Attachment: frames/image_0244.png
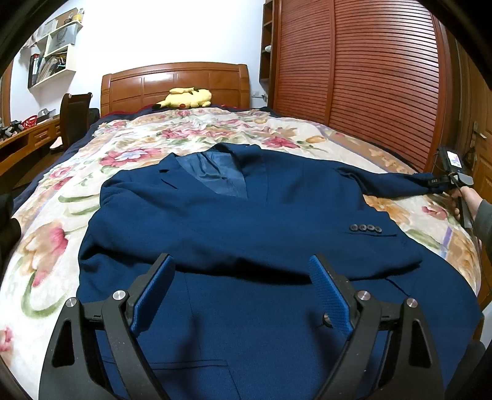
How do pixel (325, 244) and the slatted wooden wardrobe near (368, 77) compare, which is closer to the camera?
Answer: Pixel (325, 244).
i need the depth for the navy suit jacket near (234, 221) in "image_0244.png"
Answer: 22.6 centimeters.
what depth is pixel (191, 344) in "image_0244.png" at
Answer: 10.9 centimeters.
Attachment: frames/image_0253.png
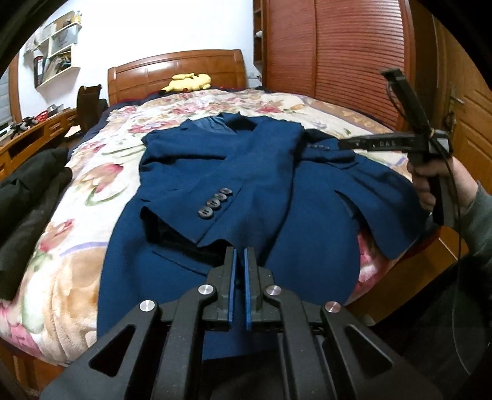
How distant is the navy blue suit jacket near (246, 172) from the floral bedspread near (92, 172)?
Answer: 38.0 centimeters.
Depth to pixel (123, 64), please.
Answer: 109.7 centimeters.
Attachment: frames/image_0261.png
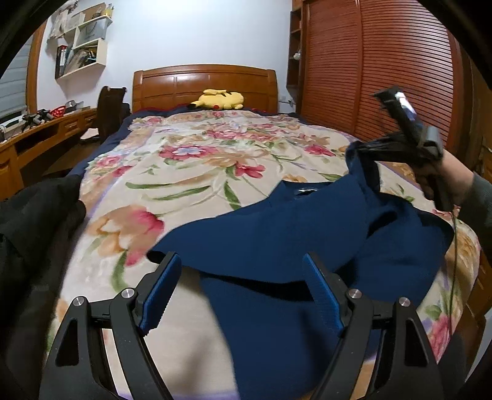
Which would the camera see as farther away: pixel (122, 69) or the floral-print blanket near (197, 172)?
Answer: Pixel (122, 69).
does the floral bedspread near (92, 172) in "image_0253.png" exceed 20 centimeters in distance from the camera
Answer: Yes.
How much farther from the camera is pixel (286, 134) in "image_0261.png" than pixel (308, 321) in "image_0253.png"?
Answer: 78.2 centimeters.
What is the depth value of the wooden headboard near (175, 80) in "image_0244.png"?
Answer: 124.8 centimeters.
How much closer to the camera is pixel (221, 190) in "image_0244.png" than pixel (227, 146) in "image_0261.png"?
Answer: 32.5 centimeters.
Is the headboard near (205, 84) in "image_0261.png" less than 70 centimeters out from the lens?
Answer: No.
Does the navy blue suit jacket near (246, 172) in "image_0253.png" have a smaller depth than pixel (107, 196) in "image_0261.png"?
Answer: Yes.
